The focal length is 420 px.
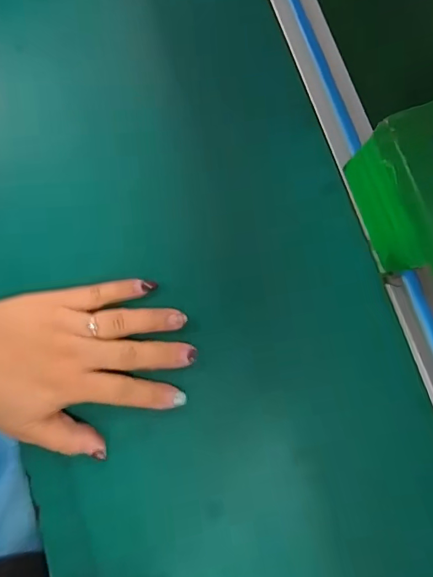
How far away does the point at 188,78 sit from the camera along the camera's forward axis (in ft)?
2.296

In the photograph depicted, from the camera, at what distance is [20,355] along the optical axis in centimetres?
31.2

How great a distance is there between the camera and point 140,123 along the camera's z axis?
0.780m

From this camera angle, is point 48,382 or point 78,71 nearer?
point 48,382

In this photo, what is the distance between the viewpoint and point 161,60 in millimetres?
669

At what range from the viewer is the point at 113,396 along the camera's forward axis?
32.7cm

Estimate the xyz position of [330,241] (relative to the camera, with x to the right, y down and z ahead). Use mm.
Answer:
(249, -107, 907)

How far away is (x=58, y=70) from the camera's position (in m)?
0.674

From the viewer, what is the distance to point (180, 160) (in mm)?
846

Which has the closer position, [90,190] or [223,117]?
[223,117]

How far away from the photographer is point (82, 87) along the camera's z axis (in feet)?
2.321

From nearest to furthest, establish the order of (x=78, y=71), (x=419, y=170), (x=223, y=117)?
(x=419, y=170)
(x=78, y=71)
(x=223, y=117)

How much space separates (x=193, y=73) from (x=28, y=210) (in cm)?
43.4

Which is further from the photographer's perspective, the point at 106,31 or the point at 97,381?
the point at 106,31

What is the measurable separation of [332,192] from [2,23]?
0.661 m

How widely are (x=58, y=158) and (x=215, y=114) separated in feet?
1.054

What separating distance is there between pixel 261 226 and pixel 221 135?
0.735ft

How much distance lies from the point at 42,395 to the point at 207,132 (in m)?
0.626

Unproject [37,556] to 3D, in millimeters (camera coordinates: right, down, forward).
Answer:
(-145, 210, 408)

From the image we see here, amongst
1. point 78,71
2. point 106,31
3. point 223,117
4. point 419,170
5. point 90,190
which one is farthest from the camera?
point 90,190

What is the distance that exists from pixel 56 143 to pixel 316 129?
0.506 m

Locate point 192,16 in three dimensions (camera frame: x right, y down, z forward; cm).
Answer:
(-3.8, -42.0, 58.4)

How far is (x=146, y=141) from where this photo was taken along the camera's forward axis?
31.89 inches
